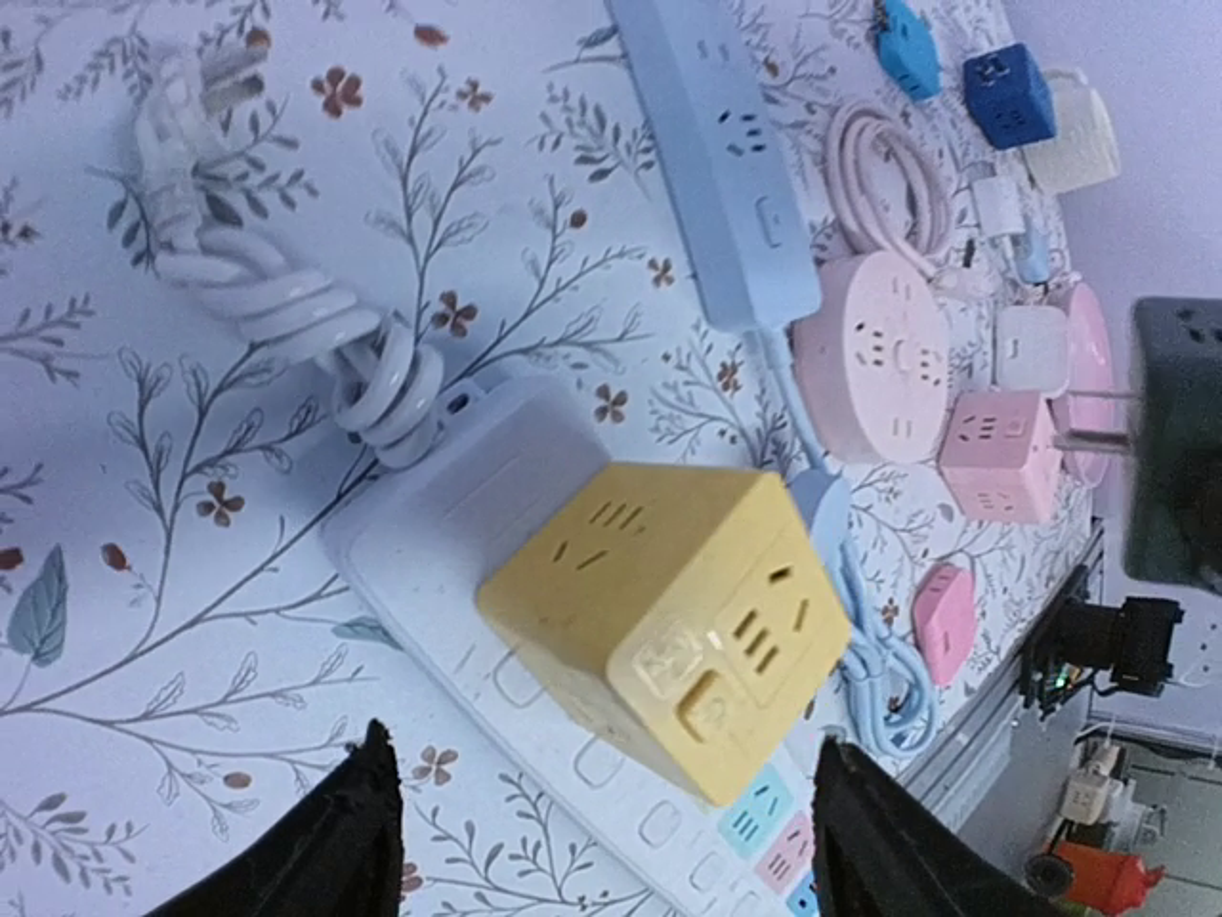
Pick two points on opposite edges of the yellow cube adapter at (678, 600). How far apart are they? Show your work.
Physical size ≈ 8.0 cm
Edges: (577, 496), (795, 721)
Size in the image = √((795 - 577)² + (721 - 496)²) = 313 px
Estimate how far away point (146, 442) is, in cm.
13.9
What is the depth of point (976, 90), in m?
0.403
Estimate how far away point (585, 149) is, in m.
0.214
